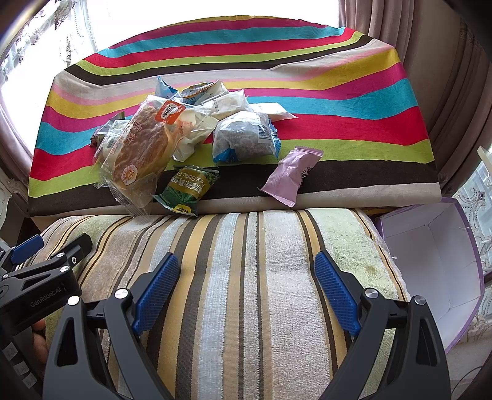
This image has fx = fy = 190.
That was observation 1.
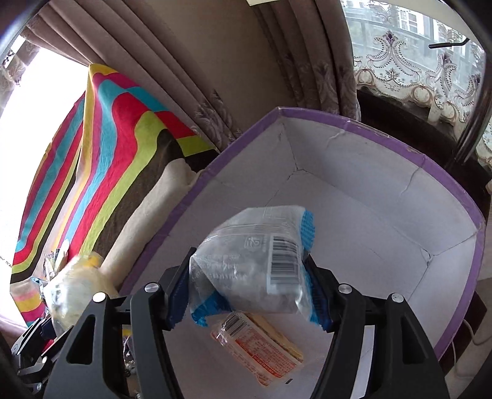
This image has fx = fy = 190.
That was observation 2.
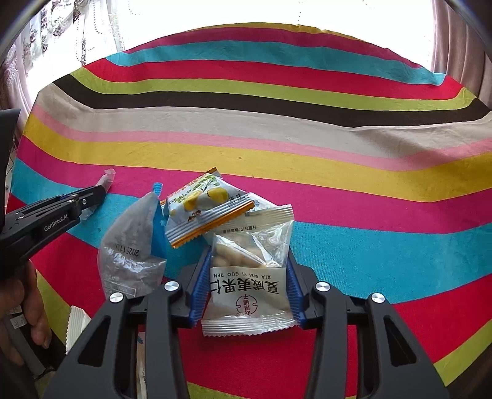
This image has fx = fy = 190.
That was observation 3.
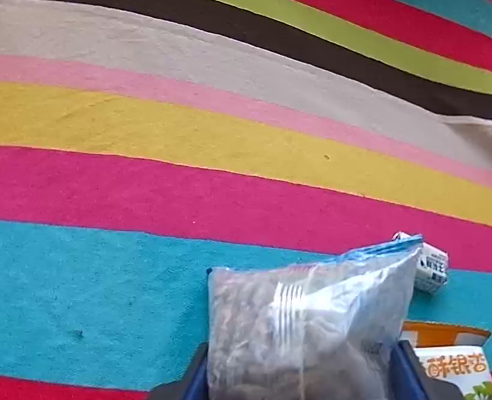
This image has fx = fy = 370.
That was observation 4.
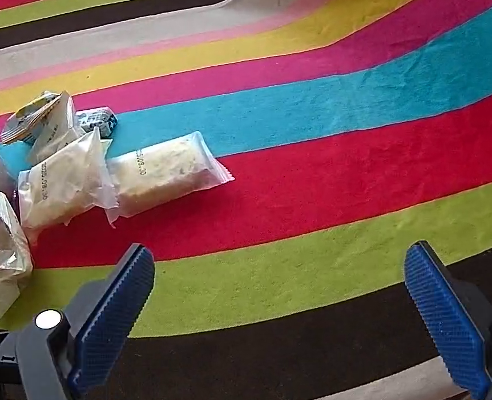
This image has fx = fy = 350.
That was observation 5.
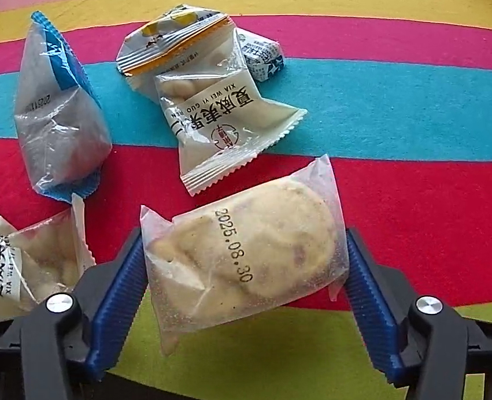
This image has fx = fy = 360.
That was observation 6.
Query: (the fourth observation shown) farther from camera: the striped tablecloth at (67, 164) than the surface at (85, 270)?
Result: yes
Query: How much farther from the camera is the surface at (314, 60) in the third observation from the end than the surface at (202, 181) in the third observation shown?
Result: 163 millimeters
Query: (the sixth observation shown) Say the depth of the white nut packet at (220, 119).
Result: roughly 164 millimeters
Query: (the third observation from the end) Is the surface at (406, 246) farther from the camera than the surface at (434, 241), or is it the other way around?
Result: the surface at (434, 241)
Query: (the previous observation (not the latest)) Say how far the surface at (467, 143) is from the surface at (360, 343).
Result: roughly 157 millimeters
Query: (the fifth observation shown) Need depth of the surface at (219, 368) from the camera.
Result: roughly 156 millimeters
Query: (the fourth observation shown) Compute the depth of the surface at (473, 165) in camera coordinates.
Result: roughly 282 millimeters
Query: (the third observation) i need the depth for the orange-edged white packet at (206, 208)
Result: roughly 110 millimeters
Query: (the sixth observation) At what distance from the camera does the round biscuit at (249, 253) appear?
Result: roughly 107 millimeters
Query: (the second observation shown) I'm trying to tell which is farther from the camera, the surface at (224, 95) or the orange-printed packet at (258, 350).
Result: the surface at (224, 95)
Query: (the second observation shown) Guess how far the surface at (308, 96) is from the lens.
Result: roughly 630 millimeters
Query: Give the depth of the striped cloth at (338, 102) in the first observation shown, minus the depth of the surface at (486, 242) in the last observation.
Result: 179 millimeters
